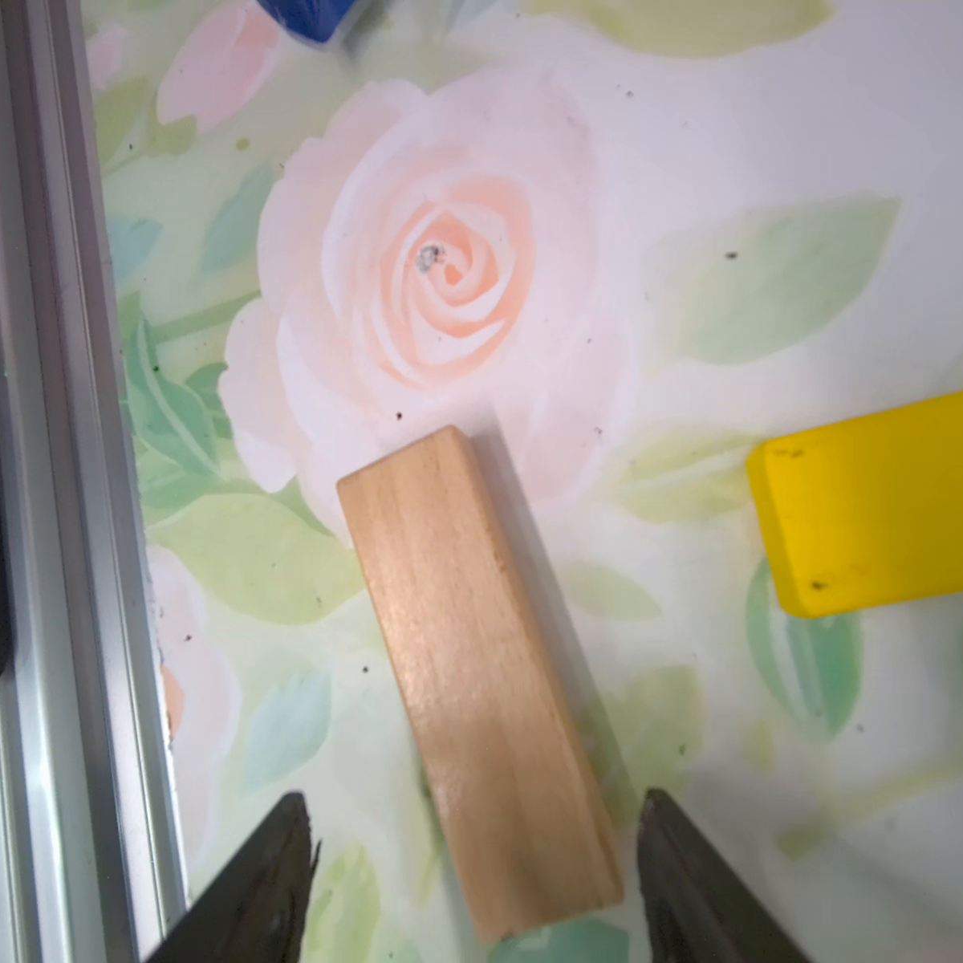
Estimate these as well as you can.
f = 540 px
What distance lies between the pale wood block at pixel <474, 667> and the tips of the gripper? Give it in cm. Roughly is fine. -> I'd put it at 2 centimetres.
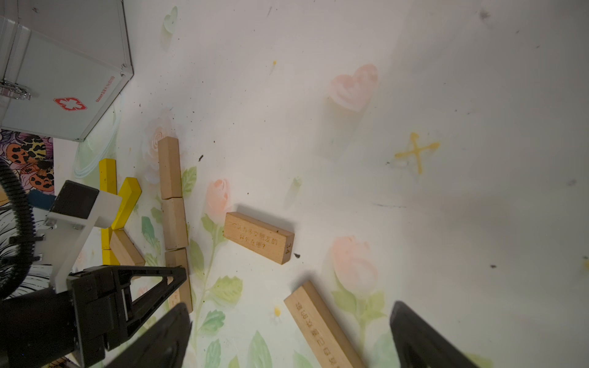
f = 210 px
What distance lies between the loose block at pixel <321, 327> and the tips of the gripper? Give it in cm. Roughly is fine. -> I'd put it at 9 centimetres.
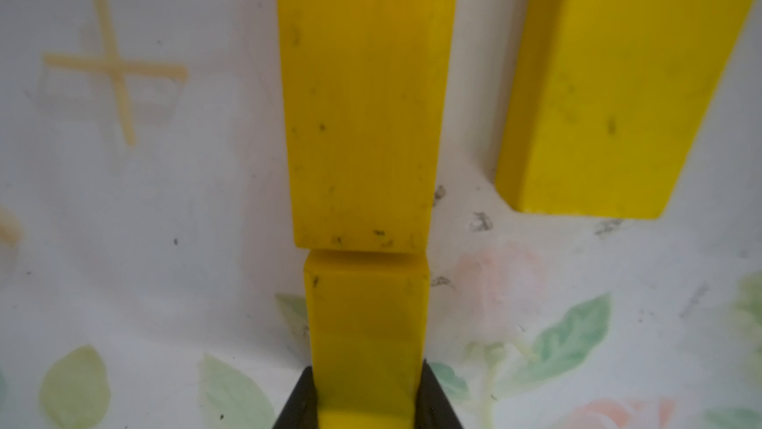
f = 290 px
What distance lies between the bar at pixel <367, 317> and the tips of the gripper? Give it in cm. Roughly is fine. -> I'd put it at 4 centimetres.
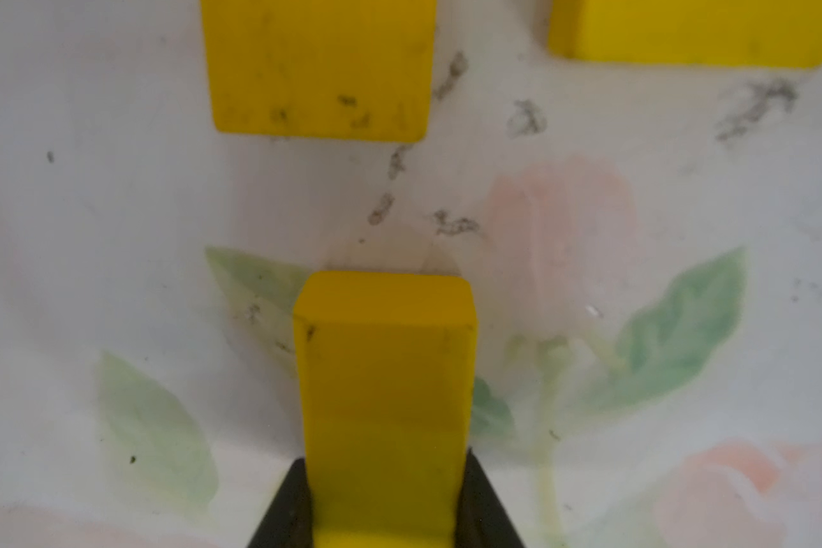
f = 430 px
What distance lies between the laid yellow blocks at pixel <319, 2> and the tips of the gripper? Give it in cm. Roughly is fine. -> I'd put it at 9 centimetres.
